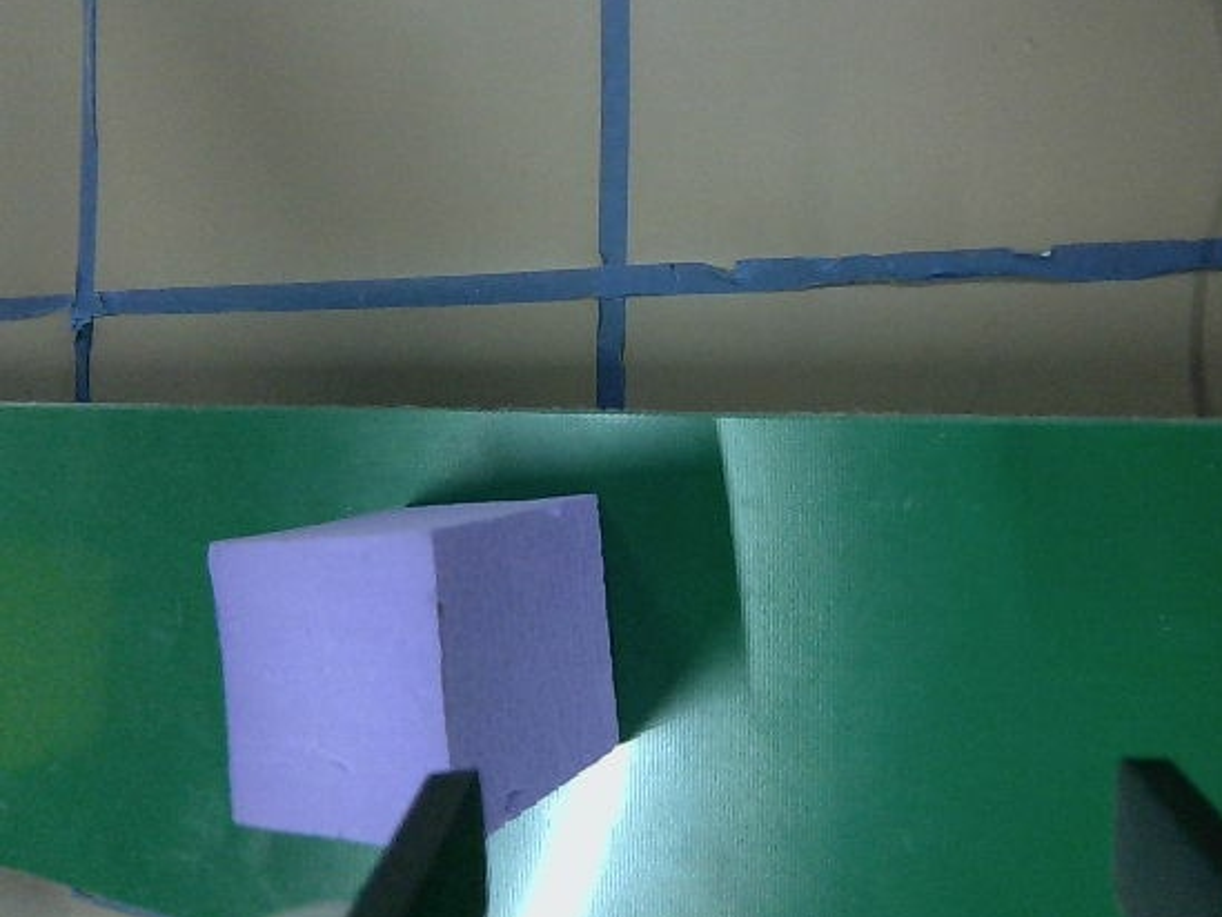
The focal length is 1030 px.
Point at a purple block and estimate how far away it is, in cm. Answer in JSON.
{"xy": [403, 646], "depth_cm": 20.0}
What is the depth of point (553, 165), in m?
0.333
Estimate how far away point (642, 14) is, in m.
0.320
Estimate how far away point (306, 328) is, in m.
0.374
